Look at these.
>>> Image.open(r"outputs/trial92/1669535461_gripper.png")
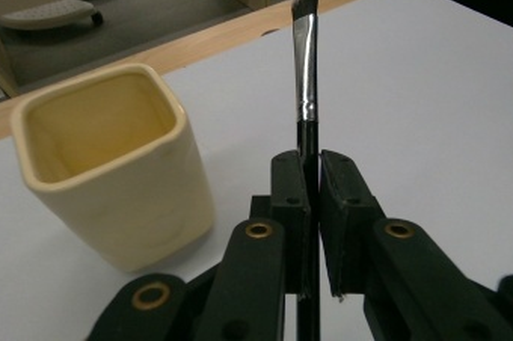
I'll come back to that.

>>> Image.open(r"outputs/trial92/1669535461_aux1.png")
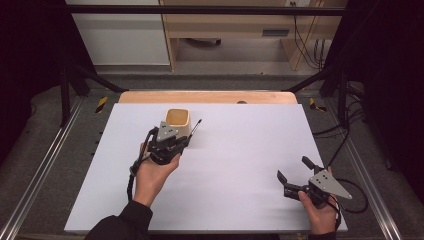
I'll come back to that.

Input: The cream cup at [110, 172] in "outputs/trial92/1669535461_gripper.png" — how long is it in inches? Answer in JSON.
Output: {"value_in": 5.1}
